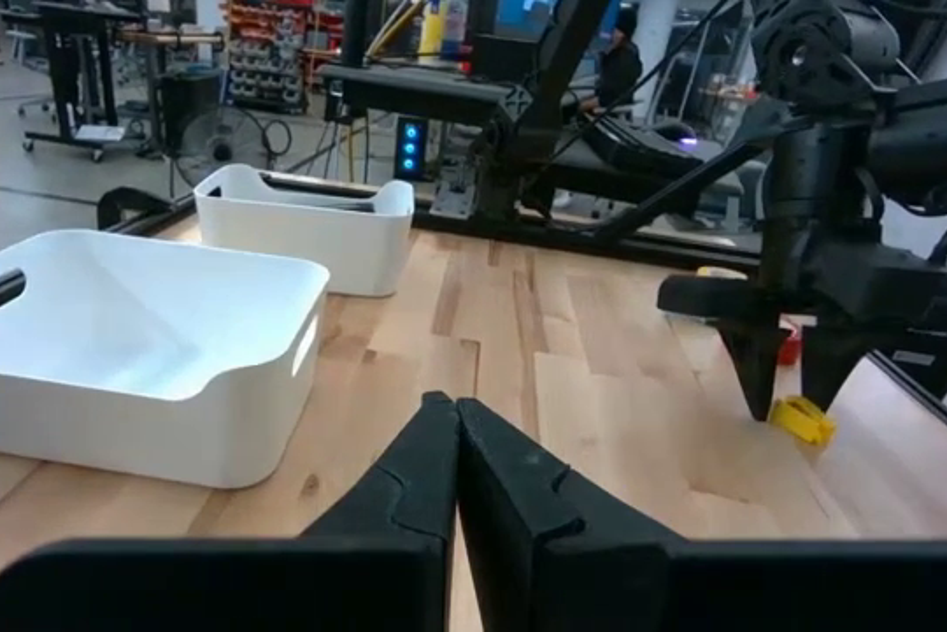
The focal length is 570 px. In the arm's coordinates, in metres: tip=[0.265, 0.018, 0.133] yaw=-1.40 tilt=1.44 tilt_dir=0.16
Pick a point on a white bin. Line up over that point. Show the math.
White bin: at (135, 371)
Spot straight below the gripper: below the image
Error right in the image: about -0.174 m
Error up in the image: about 0.230 m
Image right, in the arm's axes = (cos(yaw), sin(yaw)) = (cos(-1.40), sin(-1.40)) = (0.170, -0.985)
Image up, in the arm's axes = (-sin(yaw), cos(yaw)) = (0.985, 0.170)
Move = error right * image right + error up * image up = -0.174 * (0.170, -0.985) + 0.230 * (0.985, 0.170) = (0.197, 0.210) m
Target = tip + move = (0.265, 0.018) + (0.197, 0.210) = (0.462, 0.228) m
Distance to move = sqrt(0.197^2 + 0.210^2) = 0.288 m
Lined up before moving (within 0.02 m)? 0.288 >= 0.02, so no
